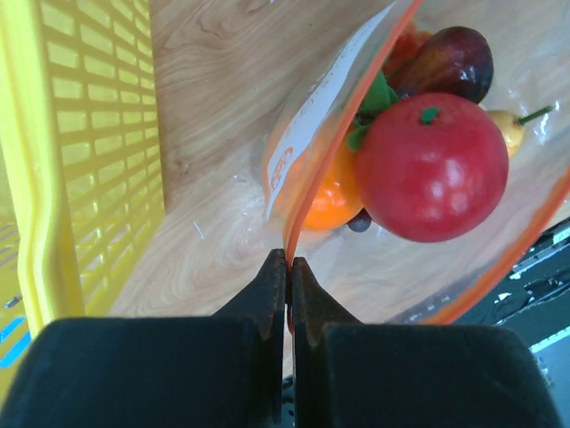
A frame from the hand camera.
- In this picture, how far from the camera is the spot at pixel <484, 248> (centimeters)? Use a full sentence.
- The depth at the spot at pixel <484, 248> is 38.5 cm.
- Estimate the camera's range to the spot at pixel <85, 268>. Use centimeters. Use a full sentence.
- Seen from the camera, the spot at pixel <85, 268> lies at a depth of 18.1 cm.
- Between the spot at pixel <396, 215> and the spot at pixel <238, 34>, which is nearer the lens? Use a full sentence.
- Between the spot at pixel <396, 215> and the spot at pixel <238, 34>, the nearer to the camera turns out to be the spot at pixel <396, 215>.
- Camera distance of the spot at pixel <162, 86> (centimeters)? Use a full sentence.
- The distance from the camera to the spot at pixel <162, 86> comes out to 33.5 cm.
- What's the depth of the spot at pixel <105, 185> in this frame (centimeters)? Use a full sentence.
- From where the picture was taken, the spot at pixel <105, 185> is about 20.9 cm away.
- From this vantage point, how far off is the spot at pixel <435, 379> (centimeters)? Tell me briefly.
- The depth of the spot at pixel <435, 379> is 3.1 cm.
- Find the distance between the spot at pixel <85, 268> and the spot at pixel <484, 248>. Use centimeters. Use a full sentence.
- The straight-line distance between the spot at pixel <85, 268> and the spot at pixel <484, 248> is 38.3 cm.
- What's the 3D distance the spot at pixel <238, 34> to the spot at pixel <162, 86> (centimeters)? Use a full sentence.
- In the real scene, the spot at pixel <238, 34> and the spot at pixel <162, 86> are separated by 8.8 cm, point to point.
